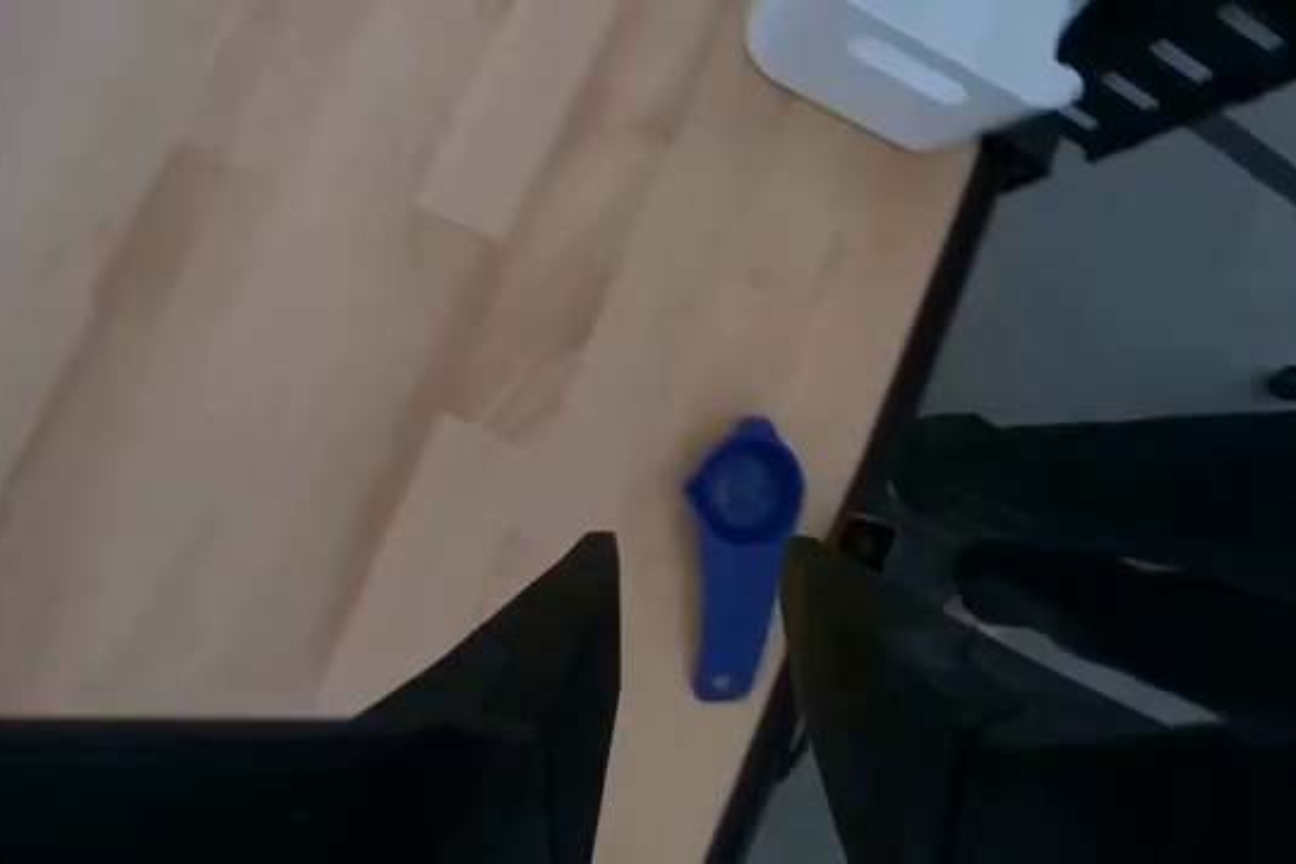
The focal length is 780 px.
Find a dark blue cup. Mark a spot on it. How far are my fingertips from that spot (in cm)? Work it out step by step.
Where the fingertips would meet: pixel (713, 576), depth ≈ 11.0 cm
Dark blue cup: pixel (733, 541), depth ≈ 35.3 cm
Forward = object depth - fingertip depth = 35.3 - 11.0 = 24.3 cm
Right of the fingertips ≈ 3.2 cm
Down from the fingertips ≈ 2.7 cm
Distance = √(forward² + right² + down²) = √(24.3² + 3.2² + 2.7²) = 24.7 cm
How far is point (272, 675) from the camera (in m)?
0.323
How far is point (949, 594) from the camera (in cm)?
124.5
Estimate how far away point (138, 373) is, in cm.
30.9
